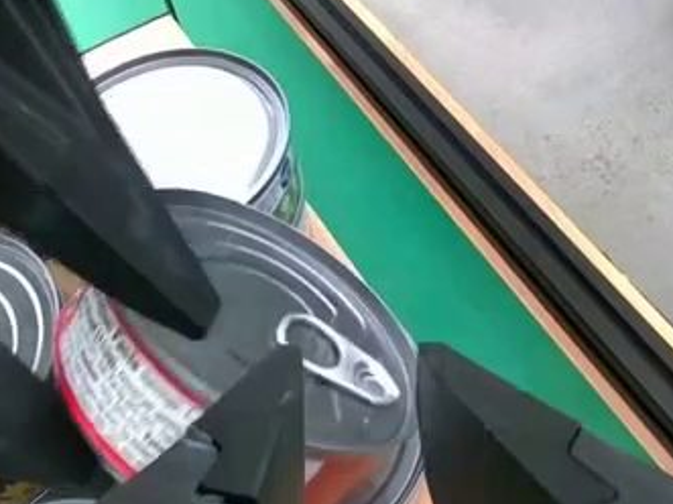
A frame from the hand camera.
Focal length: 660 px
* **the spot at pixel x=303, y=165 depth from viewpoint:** 13.5 in
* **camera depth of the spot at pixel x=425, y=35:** 63.3 in
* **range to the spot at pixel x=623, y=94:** 56.6 in
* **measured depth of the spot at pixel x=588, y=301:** 10.5 in
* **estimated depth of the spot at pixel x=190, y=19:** 16.6 in
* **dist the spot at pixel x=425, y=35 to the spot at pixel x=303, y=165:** 53.8 in
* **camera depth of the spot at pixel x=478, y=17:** 64.0 in
